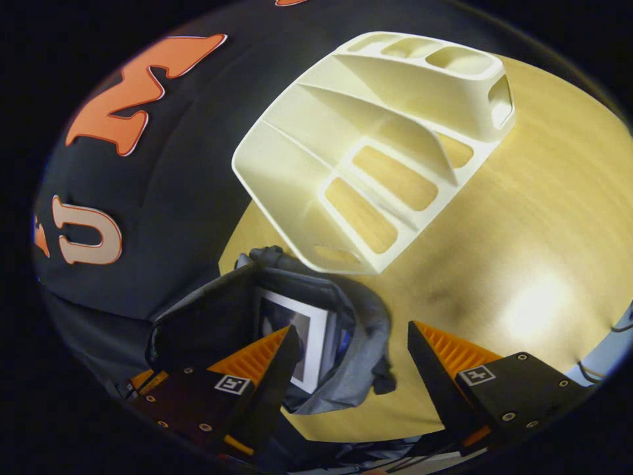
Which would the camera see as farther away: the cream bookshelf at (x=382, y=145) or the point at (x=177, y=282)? The point at (x=177, y=282).
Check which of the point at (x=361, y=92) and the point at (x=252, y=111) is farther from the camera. The point at (x=252, y=111).
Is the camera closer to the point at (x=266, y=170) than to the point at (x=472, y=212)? No.
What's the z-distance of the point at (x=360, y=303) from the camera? 26.7 cm.
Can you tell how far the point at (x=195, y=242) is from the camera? 63.5 cm.
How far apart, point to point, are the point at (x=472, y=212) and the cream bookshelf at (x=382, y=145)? 19.9 cm.
